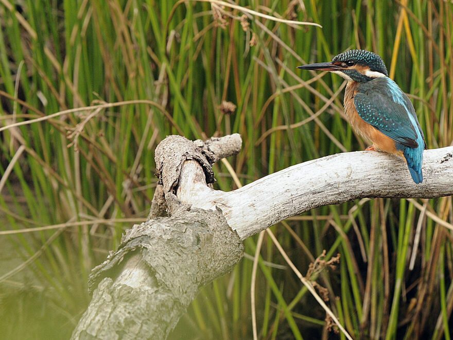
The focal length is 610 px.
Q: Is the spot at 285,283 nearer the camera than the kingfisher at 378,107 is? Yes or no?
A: no
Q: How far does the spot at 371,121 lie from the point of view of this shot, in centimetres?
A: Maybe 51.6 cm.
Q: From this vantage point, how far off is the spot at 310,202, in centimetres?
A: Estimated at 45.0 cm.
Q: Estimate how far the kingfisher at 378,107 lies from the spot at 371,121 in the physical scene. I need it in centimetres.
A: Somewhere around 1.3 cm.
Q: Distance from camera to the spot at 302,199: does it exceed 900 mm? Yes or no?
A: no
